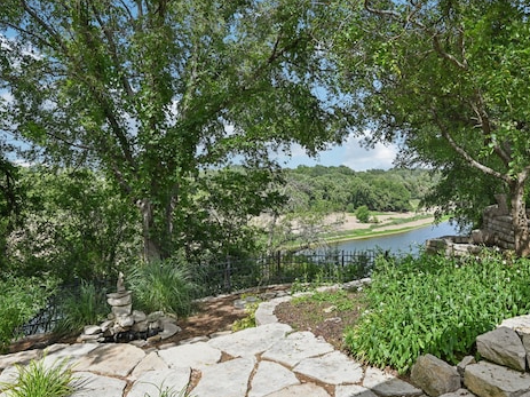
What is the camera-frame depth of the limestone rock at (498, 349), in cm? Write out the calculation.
Edges: (476, 337), (526, 353)
Physical size parallel to the image plane: about 32.7 cm
Size in the image = sqrt((526 - 476)^2 + (353 - 337)^2) = 52 px
Focal length: about 360 px
Depth = focal length * physical size / size in the image = 360 * 32.7 / 52 = 226.4 cm
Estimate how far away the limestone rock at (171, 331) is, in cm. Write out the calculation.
Edges: (160, 337), (180, 327)
Physical size parallel to the image plane: about 28.4 cm
Size in the image = sqrt((180 - 160)^2 + (337 - 327)^2) = 22 px
Depth = focal length * physical size / size in the image = 360 * 28.4 / 22 = 464.7 cm
